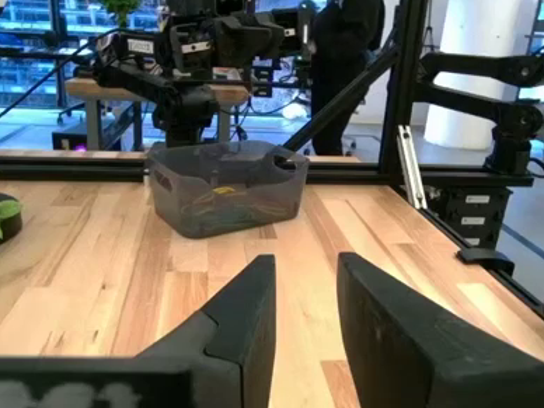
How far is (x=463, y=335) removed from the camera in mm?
67

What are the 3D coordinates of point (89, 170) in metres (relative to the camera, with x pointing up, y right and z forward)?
(0.055, -0.300, 0.741)

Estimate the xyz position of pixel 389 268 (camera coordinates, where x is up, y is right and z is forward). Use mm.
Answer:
(-74, 134, 524)

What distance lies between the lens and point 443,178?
2.726ft

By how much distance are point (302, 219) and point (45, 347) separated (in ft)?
1.21

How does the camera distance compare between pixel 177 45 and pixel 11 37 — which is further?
pixel 11 37

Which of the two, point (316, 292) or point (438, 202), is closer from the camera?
point (316, 292)

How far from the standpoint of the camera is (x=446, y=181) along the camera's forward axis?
0.83 metres

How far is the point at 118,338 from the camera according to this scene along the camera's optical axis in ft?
1.25

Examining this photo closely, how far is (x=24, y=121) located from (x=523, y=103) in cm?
382.6

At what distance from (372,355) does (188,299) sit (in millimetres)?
380

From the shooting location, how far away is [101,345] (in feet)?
1.22

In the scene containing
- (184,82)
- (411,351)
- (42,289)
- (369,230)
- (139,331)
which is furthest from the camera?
(184,82)

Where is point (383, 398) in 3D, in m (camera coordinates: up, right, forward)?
(-0.033, 0.019, 0.076)

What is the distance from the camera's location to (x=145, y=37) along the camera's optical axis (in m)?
0.78

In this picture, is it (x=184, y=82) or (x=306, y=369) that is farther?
(x=184, y=82)

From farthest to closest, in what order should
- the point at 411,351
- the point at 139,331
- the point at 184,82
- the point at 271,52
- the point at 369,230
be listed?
the point at 184,82 → the point at 369,230 → the point at 271,52 → the point at 139,331 → the point at 411,351

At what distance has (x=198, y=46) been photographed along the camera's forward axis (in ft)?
1.82

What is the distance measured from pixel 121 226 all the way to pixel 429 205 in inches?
21.77

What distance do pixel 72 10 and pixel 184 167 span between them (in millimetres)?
3461

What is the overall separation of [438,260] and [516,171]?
41.0 cm

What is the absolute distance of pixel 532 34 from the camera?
3641 mm

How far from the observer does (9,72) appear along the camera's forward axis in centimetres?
363.1
